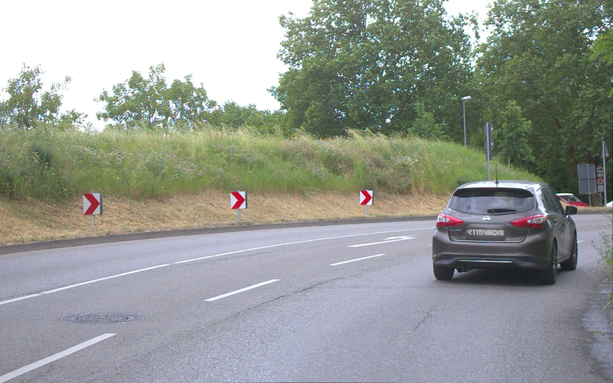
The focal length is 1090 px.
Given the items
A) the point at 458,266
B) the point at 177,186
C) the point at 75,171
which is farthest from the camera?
the point at 177,186

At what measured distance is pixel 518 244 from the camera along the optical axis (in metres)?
15.1

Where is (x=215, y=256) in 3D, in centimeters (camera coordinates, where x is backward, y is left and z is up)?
(-2051, 166, -129)

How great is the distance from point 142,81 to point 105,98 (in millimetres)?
2425

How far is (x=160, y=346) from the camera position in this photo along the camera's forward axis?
31.8 ft

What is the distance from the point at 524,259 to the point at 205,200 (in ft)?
64.3

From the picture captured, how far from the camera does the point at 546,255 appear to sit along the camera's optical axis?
1501 centimetres

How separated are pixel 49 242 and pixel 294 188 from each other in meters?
17.0

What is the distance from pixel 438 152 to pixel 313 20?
26.1 m

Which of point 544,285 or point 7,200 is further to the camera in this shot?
point 7,200

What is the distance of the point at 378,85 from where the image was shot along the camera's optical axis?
2732 inches

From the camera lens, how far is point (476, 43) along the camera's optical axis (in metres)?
74.3

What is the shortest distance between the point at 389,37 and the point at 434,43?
2948mm

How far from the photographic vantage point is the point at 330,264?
19.1 meters

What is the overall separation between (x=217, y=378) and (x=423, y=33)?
67685 mm

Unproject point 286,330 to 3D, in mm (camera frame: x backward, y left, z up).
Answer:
(-10942, 182, -1422)

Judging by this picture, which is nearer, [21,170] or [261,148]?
[21,170]

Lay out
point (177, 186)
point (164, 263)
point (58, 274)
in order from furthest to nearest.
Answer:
point (177, 186) → point (164, 263) → point (58, 274)

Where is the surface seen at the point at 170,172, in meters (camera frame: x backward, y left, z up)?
(-32.99, 4.05, 0.46)

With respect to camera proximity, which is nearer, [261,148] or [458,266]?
[458,266]

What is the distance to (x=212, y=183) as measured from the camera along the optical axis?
34792 mm

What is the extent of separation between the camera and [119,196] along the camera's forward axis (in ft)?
100

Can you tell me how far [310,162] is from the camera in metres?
40.8
